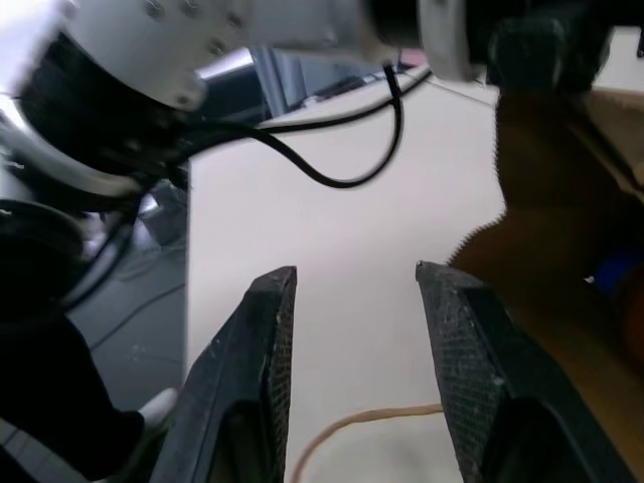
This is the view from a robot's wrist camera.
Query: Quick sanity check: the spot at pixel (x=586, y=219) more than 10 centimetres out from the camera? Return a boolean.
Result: true
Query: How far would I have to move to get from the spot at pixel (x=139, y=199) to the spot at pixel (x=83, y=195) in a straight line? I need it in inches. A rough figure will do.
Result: 1 inch
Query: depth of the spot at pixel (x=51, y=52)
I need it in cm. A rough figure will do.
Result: 15 centimetres
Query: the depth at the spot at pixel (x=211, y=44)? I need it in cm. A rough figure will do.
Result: 15 centimetres
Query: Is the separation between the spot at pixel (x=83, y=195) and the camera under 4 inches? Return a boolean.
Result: false
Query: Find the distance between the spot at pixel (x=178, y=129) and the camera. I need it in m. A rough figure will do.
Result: 0.18 metres
